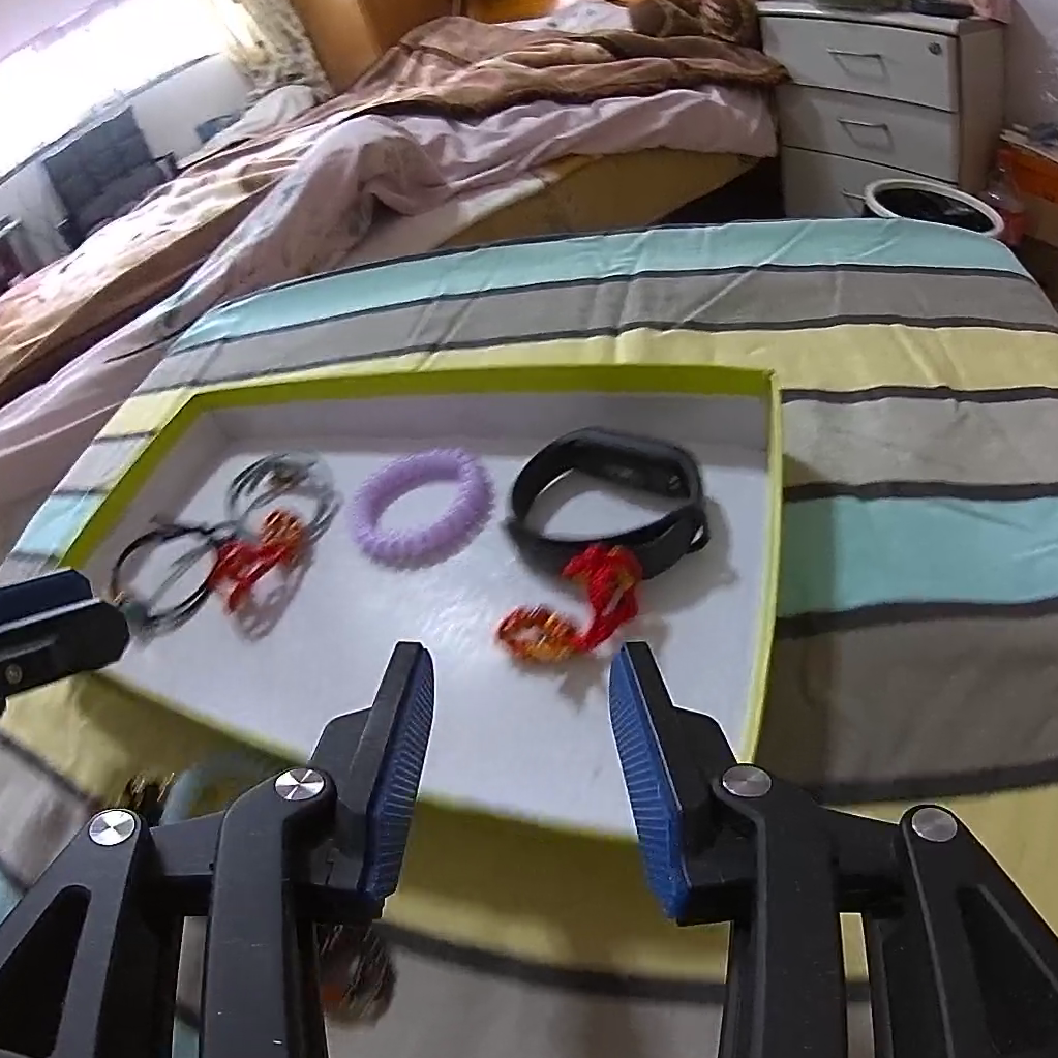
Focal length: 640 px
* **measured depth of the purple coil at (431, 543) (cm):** 21.8
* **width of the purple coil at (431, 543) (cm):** 5.5
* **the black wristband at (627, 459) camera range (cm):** 20.9
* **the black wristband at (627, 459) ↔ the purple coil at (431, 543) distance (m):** 0.072
